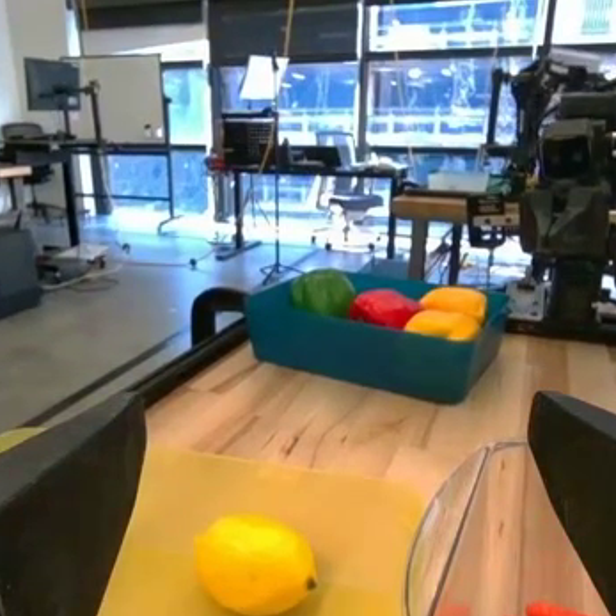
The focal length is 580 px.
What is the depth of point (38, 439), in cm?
8.4
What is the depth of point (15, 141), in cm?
373.6
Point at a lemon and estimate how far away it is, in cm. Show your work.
Pixel: (252, 554)
Opposite edges: (197, 567), (315, 567)
Size in pixels = 315 − 197 = 118 px
Real size ≈ 6.0 cm
Distance = focal length × real size ÷ size in pixels = 580 × 6.0 ÷ 118 = 29.5 cm
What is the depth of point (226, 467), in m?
0.326
